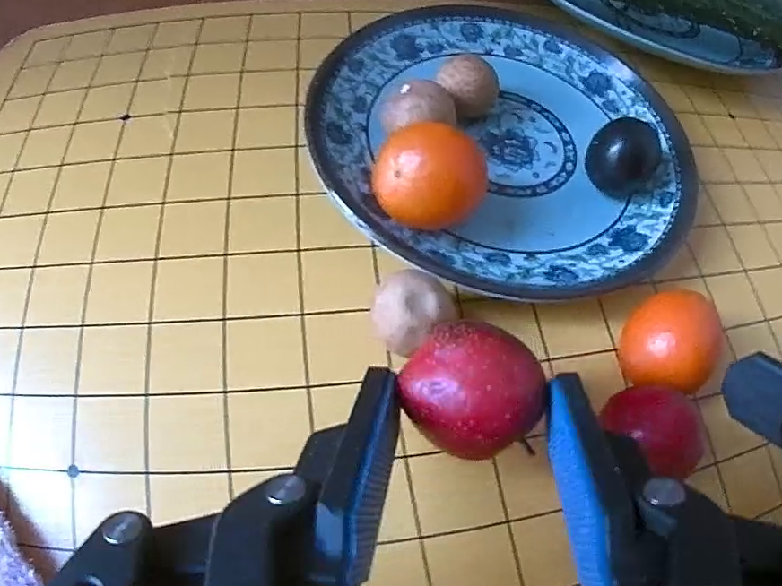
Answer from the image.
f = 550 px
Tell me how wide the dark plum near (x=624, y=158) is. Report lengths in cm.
Around 2.7 cm.
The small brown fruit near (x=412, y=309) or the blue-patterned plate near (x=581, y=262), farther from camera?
The blue-patterned plate.
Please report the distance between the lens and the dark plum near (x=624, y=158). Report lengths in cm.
Around 18.6 cm.
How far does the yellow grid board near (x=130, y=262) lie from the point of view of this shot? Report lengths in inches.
Around 6.0 in.
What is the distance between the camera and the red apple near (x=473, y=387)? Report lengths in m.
Around 0.109 m.
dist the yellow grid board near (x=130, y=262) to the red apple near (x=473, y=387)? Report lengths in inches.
Around 4.7 in.
